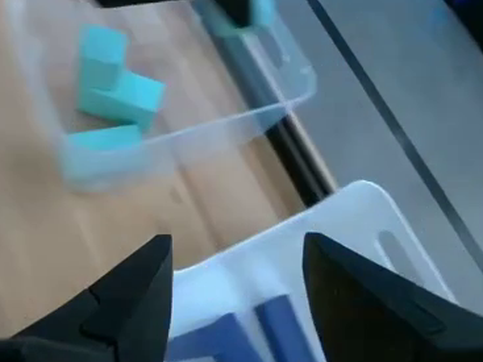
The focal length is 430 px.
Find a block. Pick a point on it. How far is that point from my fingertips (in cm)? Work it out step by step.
Where the fingertips would meet: at (244, 251), depth ~ 10.9 cm
Block: at (103, 50), depth ~ 28.8 cm
Forward = object depth - fingertip depth = 28.8 - 10.9 = 17.9 cm
Right of the fingertips ~ -7.8 cm
Down from the fingertips ~ -10.5 cm
Total distance = sqrt(forward**2 + right**2 + down**2) = sqrt(17.9**2 + (-7.8)**2 + (-10.5)**2) = 22.2 cm
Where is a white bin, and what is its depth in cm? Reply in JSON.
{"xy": [50, 17], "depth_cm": 36.3}
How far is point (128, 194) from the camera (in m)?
0.321
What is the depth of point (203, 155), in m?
0.360
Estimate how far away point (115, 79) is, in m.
0.302
